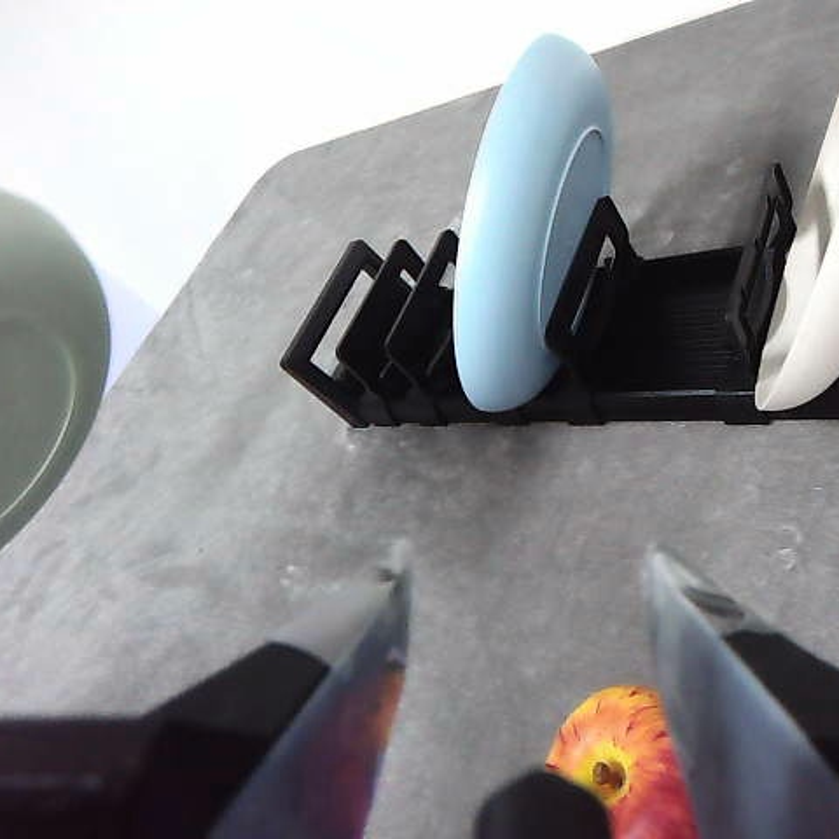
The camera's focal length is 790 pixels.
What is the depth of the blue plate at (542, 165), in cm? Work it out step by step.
Actual size ≈ 17.9 cm
Edges: (475, 404), (579, 48)
Apparent size = √((579 - 475)² + (404 - 48)²) = 371 px
Distance = focal length × actual size / apparent size = 790 × 17.9 / 371 = 38.1 cm
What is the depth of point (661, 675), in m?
0.120
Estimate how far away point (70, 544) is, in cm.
71.6
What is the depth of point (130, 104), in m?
1.001
